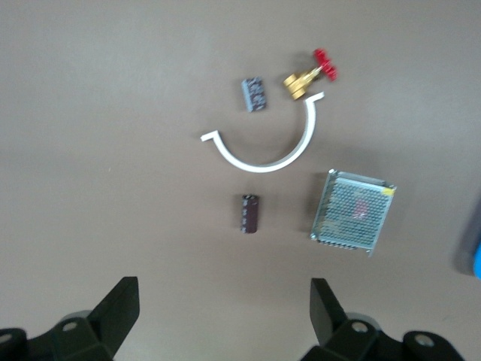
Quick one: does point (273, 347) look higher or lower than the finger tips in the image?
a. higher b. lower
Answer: b
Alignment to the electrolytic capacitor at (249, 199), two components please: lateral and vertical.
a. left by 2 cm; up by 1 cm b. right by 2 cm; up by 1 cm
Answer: b
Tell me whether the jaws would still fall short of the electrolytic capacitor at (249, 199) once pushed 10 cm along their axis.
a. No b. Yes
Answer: b
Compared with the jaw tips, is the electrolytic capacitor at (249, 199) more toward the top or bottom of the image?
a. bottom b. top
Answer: b
